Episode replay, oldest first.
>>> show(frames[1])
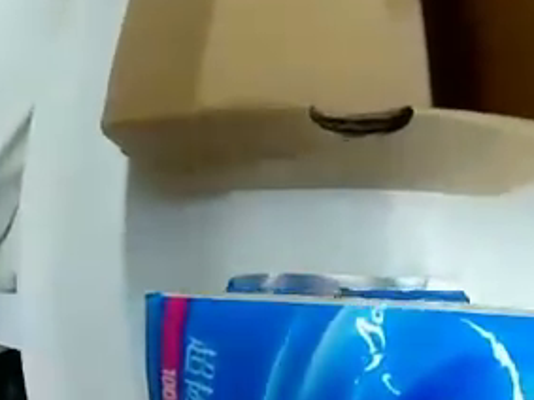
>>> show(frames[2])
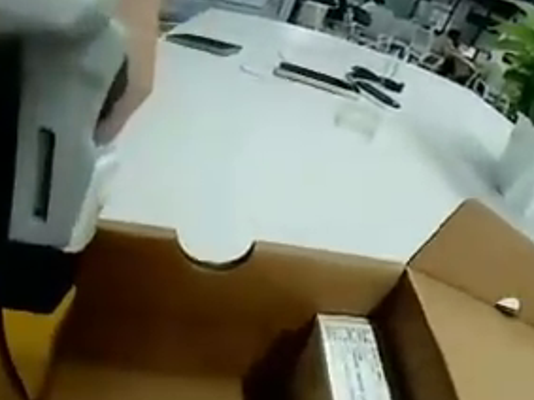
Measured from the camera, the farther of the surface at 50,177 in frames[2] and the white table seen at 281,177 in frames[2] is the white table seen at 281,177 in frames[2].
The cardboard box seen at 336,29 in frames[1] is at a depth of 211 mm.
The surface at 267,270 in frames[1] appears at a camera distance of 191 mm.
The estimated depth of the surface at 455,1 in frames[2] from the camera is 4727 mm.
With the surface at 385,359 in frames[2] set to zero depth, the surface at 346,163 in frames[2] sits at 308 mm.
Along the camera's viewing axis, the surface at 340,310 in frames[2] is 157 mm out.
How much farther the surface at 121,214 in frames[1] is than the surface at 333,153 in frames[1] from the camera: 69 mm.
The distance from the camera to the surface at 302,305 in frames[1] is 63 mm.
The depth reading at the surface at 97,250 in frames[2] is 137 mm.
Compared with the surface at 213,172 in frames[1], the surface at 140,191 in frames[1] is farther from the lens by 40 mm.
